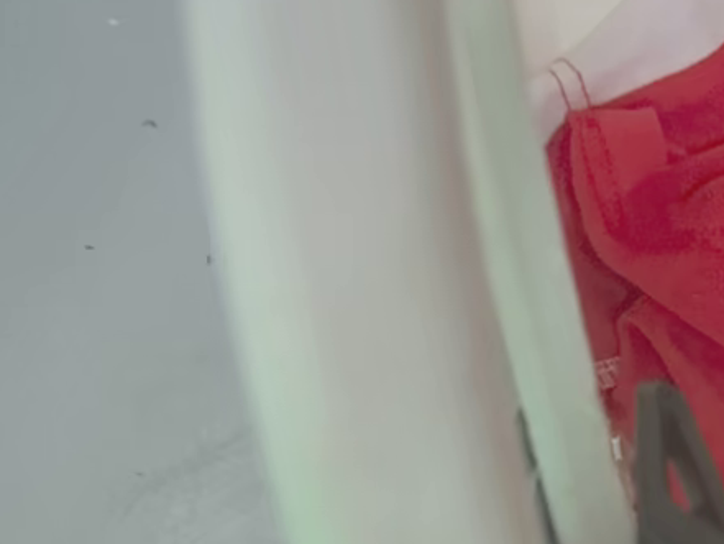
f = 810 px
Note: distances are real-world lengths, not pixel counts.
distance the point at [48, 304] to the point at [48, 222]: 2.2 centimetres
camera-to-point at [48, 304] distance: 25.0 centimetres
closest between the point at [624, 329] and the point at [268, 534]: the point at [624, 329]
